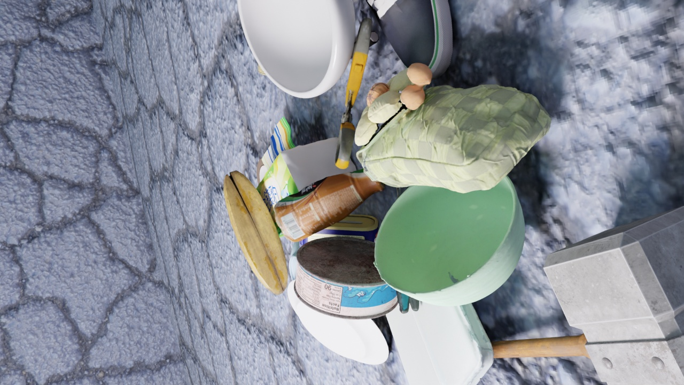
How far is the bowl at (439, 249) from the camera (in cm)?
47.8
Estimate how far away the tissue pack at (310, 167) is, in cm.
76.3
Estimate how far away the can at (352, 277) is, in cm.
59.4
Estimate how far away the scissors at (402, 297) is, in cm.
55.4
